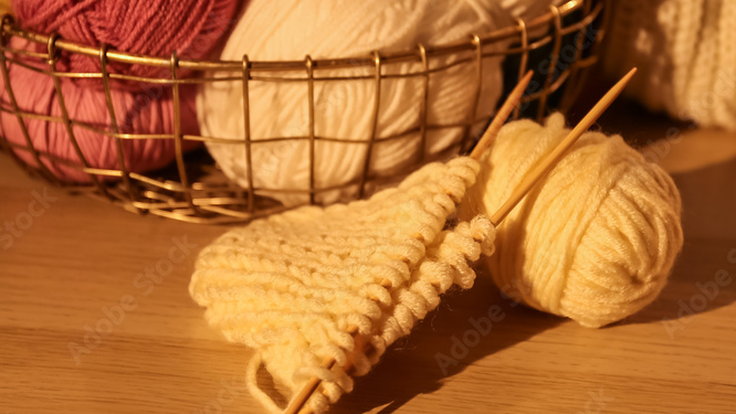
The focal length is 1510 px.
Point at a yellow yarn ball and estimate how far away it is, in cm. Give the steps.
Position in the image: (580, 224)
Edges: (492, 151), (660, 290)
Apparent size = sqrt((660 - 492)^2 + (290 - 151)^2) = 218 px
True size: about 8.1 cm
Distance = focal length * true size / apparent size = 1510 * 8.1 / 218 = 56.1 cm
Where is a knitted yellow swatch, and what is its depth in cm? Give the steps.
Position in the image: (340, 278)
Edges: (225, 336), (484, 216)
Apparent size = sqrt((484 - 225)^2 + (336 - 216)^2) = 285 px
True size: about 10.3 cm
Distance = focal length * true size / apparent size = 1510 * 10.3 / 285 = 54.6 cm
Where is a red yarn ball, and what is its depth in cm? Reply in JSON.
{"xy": [87, 120], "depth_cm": 61.6}
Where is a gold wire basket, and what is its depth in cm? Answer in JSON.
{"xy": [196, 173], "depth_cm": 67.6}
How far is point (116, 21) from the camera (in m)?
0.586
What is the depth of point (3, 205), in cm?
66.4
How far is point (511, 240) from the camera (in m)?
0.564
